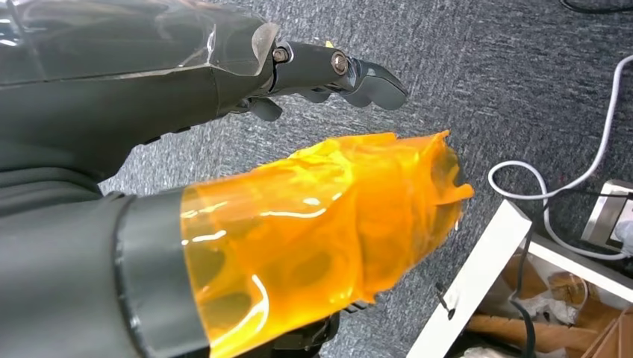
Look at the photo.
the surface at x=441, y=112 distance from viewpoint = 612 millimeters.
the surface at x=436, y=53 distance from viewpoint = 604 millimeters.
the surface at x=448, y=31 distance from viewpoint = 591 millimeters.
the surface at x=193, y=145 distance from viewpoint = 866 millimeters.
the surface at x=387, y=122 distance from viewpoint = 656 millimeters.
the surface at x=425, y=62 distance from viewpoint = 613 millimeters.
